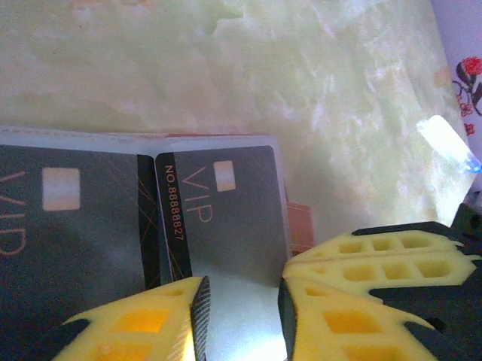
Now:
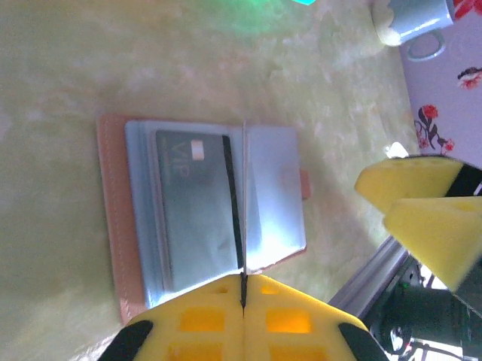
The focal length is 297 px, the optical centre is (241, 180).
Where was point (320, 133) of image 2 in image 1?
[322, 121]
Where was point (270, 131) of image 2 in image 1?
[208, 143]
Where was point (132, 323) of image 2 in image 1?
on the gripper
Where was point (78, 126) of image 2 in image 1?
out of view
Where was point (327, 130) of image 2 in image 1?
[334, 114]
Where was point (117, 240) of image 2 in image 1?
out of view
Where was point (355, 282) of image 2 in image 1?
hidden
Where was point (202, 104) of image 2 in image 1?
[28, 106]
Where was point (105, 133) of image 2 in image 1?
out of view
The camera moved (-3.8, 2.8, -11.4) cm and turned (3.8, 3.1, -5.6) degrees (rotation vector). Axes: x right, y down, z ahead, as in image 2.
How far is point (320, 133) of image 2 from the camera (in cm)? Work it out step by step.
Match in image 1: (322, 121)
Lens distortion: small
Without the rotation = (322, 121) rotated by (-3.8, -3.1, 5.6) degrees = (309, 149)
Parallax in y = 149 - 133 = 16 px
Pixels from centre = 149 - 180 = -31 px
Depth = (focal length * move down - pixels from centre * move ahead) / parallax = (297 * 2.8 - (-31) * (-11.4)) / 16 = (831.6 - 353.4) / 16 = 478.2 / 16 = 29.9 cm
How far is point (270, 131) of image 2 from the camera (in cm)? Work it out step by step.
Match in image 1: (208, 143)
Lens distortion: small
Without the rotation = (208, 143) rotated by (-3.8, -3.1, 5.6) degrees = (195, 159)
Parallax in x = 195 - 270 = -75 px
Pixels from centre = 195 - 241 = -46 px
Depth = (focal length * move right - pixels from centre * move ahead) / parallax = (297 * (-3.8) - (-46) * (-11.4)) / (-75) = (-1128.6 - 524.4) / (-75) = -1653 / (-75) = 22.0 cm
